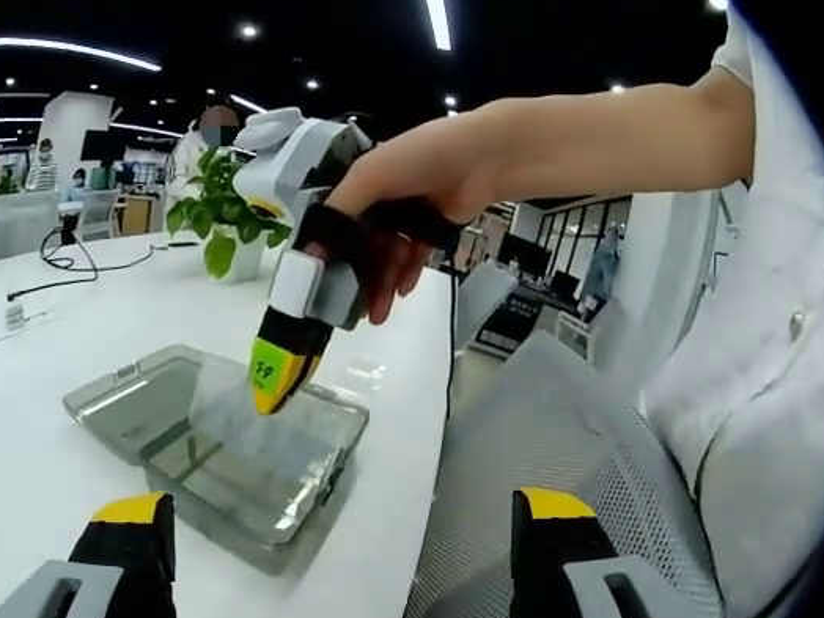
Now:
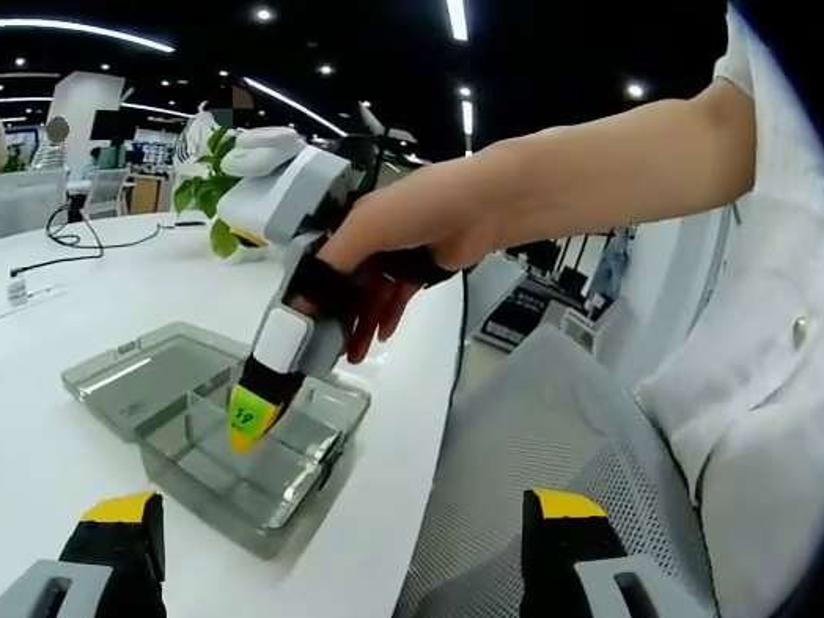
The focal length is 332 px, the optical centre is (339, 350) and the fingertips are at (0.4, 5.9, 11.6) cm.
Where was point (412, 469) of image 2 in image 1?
[413, 480]
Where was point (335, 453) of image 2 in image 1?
[337, 470]
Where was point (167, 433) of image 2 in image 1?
[170, 454]
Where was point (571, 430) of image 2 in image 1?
[569, 434]
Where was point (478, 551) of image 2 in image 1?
[481, 559]
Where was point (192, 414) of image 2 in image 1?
[194, 435]
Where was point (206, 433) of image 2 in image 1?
[209, 452]
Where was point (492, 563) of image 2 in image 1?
[495, 572]
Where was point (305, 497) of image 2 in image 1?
[310, 513]
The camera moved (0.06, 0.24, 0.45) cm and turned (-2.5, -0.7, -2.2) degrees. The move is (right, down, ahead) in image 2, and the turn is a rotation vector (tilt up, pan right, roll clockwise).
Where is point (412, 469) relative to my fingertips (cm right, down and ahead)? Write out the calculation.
Match in image 1: (413, 480)
Lens distortion: small
Without the rotation = (413, 480) rotated by (2.5, 0.7, 2.2) degrees = (411, 467)
Shift in y = 467 - 469 = -2 px, too small to triangulate
Depth ≈ 28.6 cm
Right of the camera ≈ 6.7 cm
Down from the camera ≈ 10.9 cm
Offset = (right, down, depth) - fingertips = (6.7, 10.9, 28.6) - (0.4, 5.9, 11.6) = (6.3, 5.0, 17.0) cm
Would the fingertips close on that exact spot? no
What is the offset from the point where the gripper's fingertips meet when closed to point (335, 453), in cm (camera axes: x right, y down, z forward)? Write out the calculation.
Match in image 1: (337, 470)
Lens distortion: small
Without the rotation = (337, 470) rotated by (2.5, 0.7, 2.2) degrees = (337, 454)
Shift in x = 337 - 335 = 2 px, too small to triangulate
Depth ≈ 22.4 cm
Right of the camera ≈ -0.3 cm
Down from the camera ≈ 7.2 cm
Offset = (right, down, depth) - fingertips = (-0.3, 7.2, 22.4) - (0.4, 5.9, 11.6) = (-0.7, 1.3, 10.8) cm
Would the fingertips close on that exact spot? no
